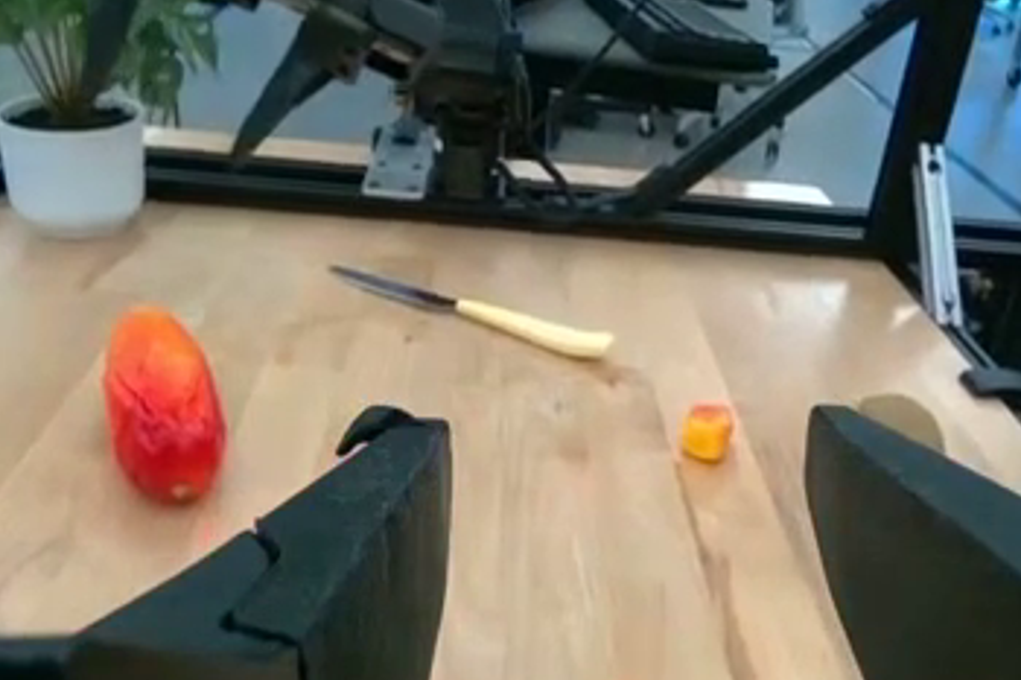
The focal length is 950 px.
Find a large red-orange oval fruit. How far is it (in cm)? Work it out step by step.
Location: (158, 377)
Endpoints: (109, 413), (216, 395)
Apparent span = √((216 − 109)² + (413 − 395)²) = 109 px
Physical span ≈ 4.7 cm
Depth = focal length × physical span / apparent span = 950 × 4.7 / 109 = 41.0 cm
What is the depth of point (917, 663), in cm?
8.1
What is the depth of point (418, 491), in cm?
8.5
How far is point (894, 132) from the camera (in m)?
0.763
